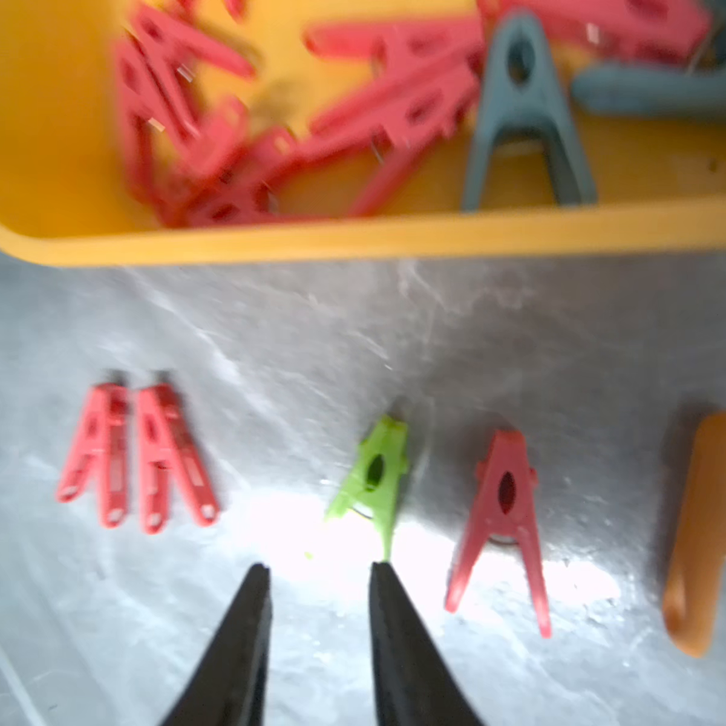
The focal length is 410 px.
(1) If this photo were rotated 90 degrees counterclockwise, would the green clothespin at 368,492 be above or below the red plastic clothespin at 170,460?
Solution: Above.
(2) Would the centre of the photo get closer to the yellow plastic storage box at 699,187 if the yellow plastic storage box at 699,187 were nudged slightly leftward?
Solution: Yes.
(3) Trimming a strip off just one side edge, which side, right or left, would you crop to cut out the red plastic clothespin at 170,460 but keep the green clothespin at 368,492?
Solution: Left.
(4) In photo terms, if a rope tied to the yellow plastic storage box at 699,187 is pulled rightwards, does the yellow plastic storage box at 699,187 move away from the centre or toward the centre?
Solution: Away from the centre.
